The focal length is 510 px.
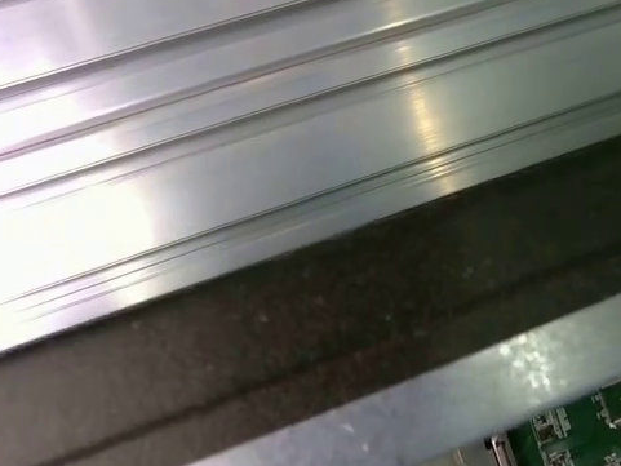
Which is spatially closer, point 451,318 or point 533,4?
point 451,318

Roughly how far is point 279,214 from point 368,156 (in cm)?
4.3

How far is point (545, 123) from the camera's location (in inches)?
8.16

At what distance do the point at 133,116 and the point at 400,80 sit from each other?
106 mm

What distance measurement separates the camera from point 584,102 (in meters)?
0.211

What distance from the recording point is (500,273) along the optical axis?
0.126 feet

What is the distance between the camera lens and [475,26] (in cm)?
20.9

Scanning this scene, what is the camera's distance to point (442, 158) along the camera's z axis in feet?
0.673

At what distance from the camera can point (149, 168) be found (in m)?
0.196

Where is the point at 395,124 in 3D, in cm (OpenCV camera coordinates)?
(3.5, -4.4, 20.5)

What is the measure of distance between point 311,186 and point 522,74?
102mm

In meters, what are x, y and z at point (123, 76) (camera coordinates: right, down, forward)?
(-0.071, -0.060, 0.196)

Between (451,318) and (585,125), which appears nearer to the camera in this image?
(451,318)

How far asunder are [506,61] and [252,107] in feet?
0.355

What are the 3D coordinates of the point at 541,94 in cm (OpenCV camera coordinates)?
(9.8, -5.9, 21.0)

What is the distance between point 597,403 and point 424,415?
195mm

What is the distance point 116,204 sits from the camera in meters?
0.195

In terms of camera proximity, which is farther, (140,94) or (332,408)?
(140,94)

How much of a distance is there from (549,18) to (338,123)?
10.3 centimetres

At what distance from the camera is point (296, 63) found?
0.202 meters

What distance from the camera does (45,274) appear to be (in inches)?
7.59
